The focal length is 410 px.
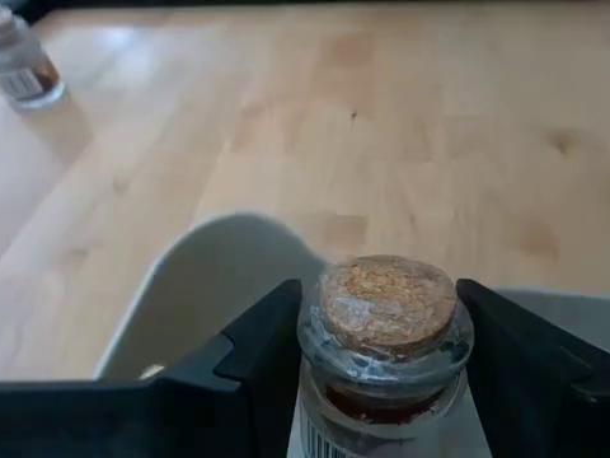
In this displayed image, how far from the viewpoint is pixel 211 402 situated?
0.156 ft

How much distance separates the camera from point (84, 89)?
339 mm

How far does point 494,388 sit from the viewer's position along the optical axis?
0.078m

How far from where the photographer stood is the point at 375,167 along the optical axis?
0.240 m

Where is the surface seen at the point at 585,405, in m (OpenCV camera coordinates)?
(0.038, 0.024, 0.052)

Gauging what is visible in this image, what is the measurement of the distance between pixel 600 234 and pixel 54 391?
0.740ft

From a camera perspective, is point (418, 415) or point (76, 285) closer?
point (418, 415)

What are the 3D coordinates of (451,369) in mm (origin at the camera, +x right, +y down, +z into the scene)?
(29, 27, 77)

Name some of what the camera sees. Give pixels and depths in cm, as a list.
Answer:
- cork-topped jar [375,333]: 7.9 cm

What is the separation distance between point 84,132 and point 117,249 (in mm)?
123

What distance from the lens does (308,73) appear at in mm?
320

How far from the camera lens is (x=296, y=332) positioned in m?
0.086

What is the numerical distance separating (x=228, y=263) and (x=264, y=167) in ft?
0.413

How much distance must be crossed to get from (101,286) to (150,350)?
10.4cm

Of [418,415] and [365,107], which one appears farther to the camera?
[365,107]

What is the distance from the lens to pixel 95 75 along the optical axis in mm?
353

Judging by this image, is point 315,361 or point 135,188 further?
point 135,188

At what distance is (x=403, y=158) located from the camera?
24.3 cm
